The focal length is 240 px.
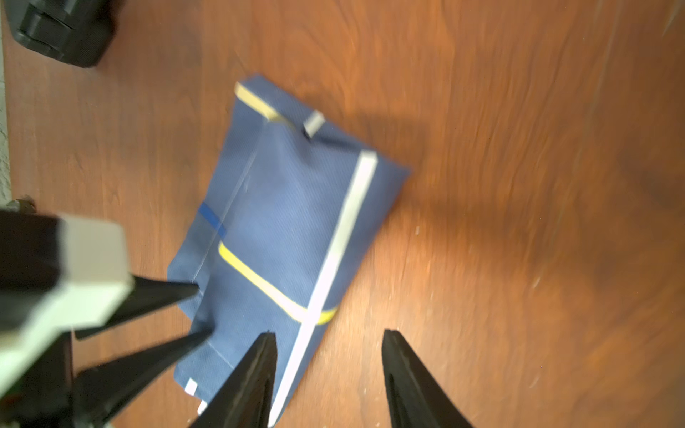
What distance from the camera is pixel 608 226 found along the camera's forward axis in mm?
113

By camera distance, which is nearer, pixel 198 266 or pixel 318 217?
pixel 318 217

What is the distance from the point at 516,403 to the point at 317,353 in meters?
0.125

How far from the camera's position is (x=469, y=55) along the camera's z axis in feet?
0.430

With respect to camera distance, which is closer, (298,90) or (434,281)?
(434,281)

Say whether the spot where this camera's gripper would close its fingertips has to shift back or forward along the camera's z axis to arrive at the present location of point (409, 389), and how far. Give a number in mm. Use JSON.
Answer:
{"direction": "back", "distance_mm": 20}

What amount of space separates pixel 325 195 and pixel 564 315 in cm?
13.6

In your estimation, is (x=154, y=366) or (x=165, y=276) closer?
(x=154, y=366)

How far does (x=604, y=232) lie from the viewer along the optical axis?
0.373ft

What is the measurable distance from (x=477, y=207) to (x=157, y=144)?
29.3cm

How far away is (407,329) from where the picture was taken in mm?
154

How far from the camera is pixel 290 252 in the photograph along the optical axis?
0.150m

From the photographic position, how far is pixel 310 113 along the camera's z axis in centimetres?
17.0

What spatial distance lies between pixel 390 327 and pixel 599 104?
15.4cm

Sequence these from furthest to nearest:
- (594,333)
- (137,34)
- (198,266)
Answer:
(137,34), (198,266), (594,333)

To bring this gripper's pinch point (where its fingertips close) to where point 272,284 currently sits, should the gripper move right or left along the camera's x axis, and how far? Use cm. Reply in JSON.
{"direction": "left", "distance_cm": 4.2}

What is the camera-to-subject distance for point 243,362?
0.239 feet

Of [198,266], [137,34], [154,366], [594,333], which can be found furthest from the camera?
[137,34]

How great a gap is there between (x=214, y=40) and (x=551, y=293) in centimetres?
29.0

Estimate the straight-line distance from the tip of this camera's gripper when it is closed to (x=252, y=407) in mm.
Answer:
39

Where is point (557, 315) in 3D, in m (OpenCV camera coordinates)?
(0.115, 0.050, 0.123)

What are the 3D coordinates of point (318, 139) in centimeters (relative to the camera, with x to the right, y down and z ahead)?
(-1.1, -4.7, 16.6)

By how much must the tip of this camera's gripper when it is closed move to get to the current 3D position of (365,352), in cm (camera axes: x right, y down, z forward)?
(2.2, 4.0, 7.2)

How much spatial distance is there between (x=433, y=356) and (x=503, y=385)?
0.037 meters

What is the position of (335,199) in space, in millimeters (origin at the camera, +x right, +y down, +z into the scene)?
(1, -7, 131)

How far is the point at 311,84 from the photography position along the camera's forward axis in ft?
0.559

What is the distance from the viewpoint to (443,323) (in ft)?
0.478
